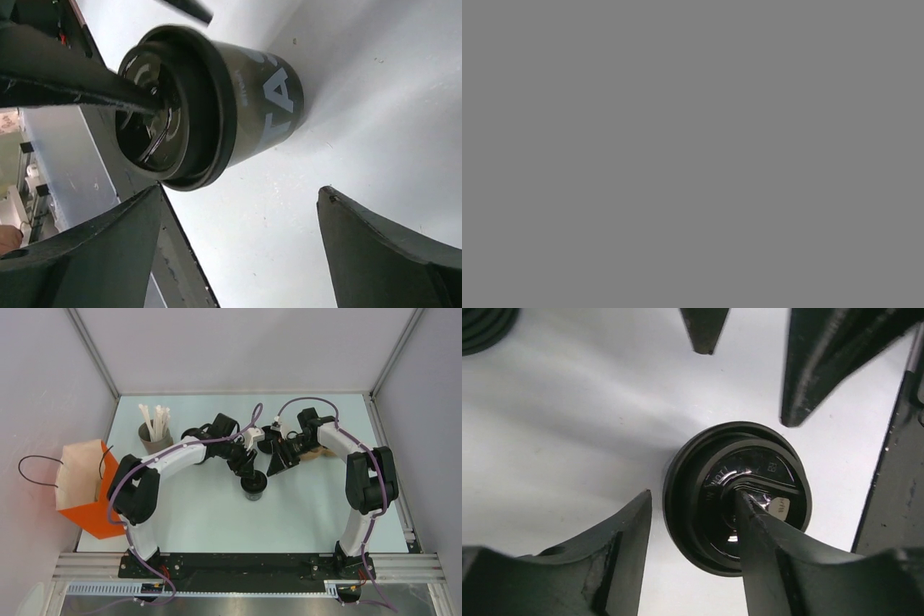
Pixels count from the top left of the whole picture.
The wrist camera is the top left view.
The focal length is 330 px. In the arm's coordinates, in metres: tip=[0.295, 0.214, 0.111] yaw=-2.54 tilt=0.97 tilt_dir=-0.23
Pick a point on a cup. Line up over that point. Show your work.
Cup: pixel (264, 102)
Spot straight below the gripper: (344, 155)
Offset right in the image ≈ -0.020 m
Offset up in the image ≈ 0.037 m
Image right, in the arm's axes = (cos(yaw), sin(yaw)) = (cos(-2.54), sin(-2.54)) = (-0.824, -0.566)
Image up, in the arm's axes = (-sin(yaw), cos(yaw)) = (0.566, -0.824)
Move = offset right * image right + offset up * image up = -0.020 * (-0.824, -0.566) + 0.037 * (0.566, -0.824) = (0.037, -0.019) m
Target = tip + move = (0.295, 0.214) + (0.037, -0.019) = (0.332, 0.195) m
Length of the move = sqrt(0.037^2 + (-0.019)^2) = 0.042 m
Lined up before the move (within 0.02 m)? 0.042 >= 0.02, so no
